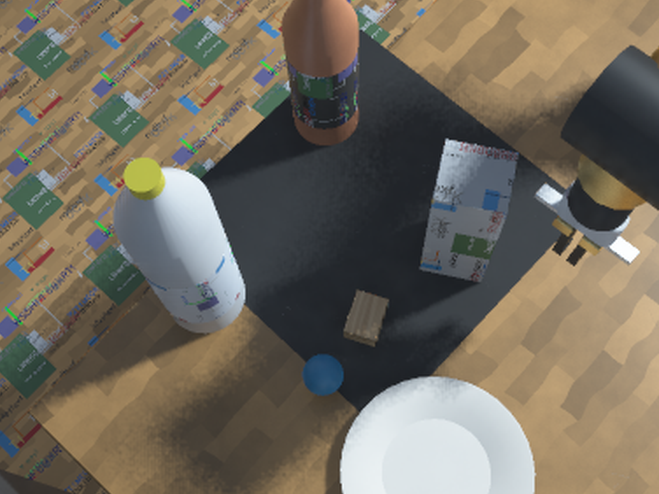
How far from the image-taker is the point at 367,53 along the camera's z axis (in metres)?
1.11

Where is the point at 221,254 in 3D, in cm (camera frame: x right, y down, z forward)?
(-10.1, 0.7, 84.8)

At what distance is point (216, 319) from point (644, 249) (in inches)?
18.64

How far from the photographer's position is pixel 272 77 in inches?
82.68

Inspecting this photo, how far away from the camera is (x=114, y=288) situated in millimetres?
1931

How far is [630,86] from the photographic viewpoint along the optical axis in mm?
659

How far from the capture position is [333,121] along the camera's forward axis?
101.6 cm

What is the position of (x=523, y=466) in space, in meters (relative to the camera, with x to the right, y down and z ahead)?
(0.195, 0.221, 0.915)

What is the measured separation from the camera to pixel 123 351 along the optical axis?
987mm

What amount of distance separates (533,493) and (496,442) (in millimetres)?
61

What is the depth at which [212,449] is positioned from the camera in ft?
3.10

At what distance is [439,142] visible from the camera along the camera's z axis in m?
1.06
